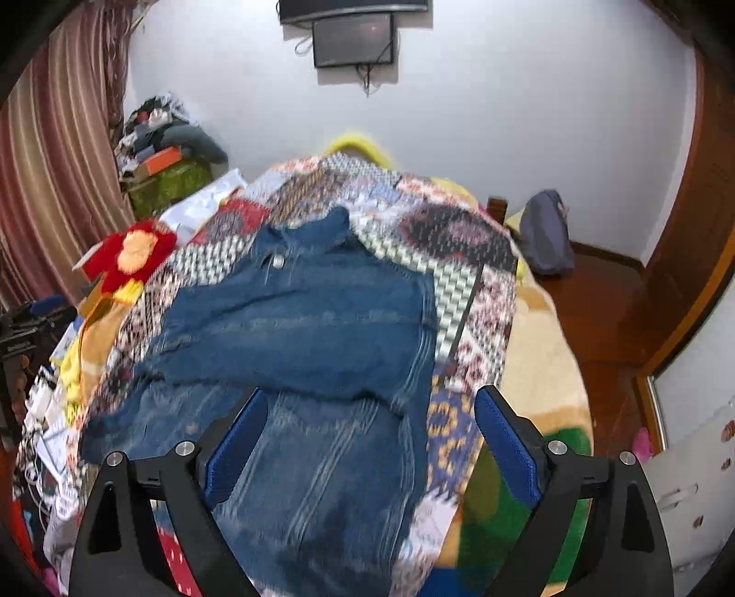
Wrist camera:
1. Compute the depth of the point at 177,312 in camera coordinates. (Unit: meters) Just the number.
0.452
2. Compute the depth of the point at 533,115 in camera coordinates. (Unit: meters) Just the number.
1.035
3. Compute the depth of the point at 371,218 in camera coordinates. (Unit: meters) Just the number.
0.553
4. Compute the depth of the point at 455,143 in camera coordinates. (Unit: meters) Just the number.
1.282
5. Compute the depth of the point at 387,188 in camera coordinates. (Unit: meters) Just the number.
0.732
